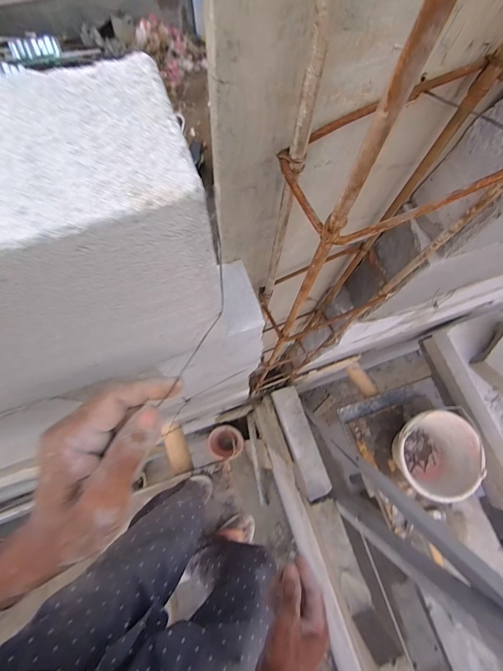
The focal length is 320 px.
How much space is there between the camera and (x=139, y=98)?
0.389 feet

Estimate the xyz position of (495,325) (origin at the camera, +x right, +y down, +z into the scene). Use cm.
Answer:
(78.9, -3.2, 104.4)

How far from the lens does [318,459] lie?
3.417 ft

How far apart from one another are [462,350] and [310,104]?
1092 mm

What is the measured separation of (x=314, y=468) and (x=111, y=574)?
686 mm

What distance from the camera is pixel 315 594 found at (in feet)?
1.379

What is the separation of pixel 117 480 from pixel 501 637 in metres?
0.453

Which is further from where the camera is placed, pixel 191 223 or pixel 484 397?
pixel 484 397

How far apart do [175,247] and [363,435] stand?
1147mm

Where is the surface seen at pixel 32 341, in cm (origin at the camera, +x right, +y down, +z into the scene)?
(-11.3, 0.3, 16.7)

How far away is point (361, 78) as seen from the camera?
17.8 centimetres

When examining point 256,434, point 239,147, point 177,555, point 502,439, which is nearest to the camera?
point 239,147

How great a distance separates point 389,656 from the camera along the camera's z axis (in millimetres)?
757

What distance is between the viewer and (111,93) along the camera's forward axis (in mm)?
119

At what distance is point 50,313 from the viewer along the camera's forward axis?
0.146m

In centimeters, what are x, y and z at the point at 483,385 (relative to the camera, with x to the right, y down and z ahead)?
(71.6, 15.6, 99.7)

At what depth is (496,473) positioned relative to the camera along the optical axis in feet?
3.505

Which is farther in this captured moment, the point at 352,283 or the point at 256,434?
the point at 256,434

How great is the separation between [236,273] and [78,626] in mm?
521

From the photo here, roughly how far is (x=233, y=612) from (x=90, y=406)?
1.793 ft

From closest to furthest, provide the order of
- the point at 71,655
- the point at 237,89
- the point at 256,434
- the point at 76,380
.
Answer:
the point at 237,89 < the point at 76,380 < the point at 71,655 < the point at 256,434

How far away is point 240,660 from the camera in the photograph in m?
0.482

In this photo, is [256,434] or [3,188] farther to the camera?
[256,434]
